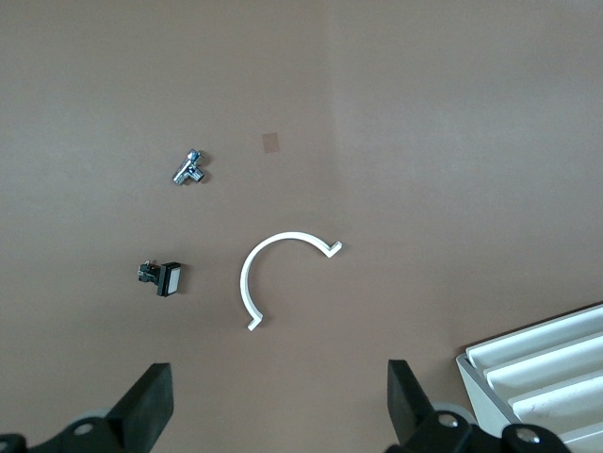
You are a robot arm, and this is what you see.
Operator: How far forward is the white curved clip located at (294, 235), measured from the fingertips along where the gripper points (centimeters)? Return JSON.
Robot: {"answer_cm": 41}
